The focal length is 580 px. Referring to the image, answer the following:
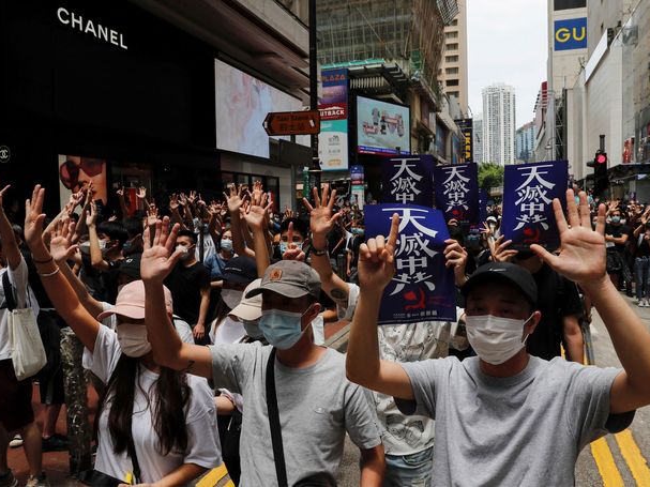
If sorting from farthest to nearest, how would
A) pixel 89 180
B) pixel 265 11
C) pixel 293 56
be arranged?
pixel 293 56 → pixel 265 11 → pixel 89 180

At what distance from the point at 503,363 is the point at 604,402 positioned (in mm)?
330

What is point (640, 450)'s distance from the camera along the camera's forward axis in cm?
491

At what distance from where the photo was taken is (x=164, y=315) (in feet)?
7.20

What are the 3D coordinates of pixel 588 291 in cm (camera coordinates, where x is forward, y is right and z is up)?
(169, 78, -14)

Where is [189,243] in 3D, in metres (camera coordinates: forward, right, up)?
(5.94, -1.39, 0.00)

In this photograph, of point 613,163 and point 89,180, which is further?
point 613,163

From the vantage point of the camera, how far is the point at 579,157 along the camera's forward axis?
77.8m

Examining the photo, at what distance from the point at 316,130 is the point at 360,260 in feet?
31.4

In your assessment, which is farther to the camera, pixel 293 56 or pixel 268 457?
pixel 293 56

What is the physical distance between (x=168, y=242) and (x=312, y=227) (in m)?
1.11

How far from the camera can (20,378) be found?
13.5 ft

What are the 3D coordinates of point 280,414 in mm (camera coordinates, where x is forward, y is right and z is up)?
(2218, -172, -657)

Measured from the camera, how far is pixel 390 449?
2872 mm

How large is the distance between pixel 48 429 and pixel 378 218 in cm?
394

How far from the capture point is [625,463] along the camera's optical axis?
4.64 m

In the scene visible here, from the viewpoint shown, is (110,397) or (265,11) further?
(265,11)

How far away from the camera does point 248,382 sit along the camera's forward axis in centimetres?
237

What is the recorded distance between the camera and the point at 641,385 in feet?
5.41

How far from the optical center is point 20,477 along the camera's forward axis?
4.51 metres

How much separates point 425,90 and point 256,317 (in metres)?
59.7

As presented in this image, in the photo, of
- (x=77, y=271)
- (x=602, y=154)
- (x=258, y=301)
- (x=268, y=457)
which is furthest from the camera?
(x=602, y=154)

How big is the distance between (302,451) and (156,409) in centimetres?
65
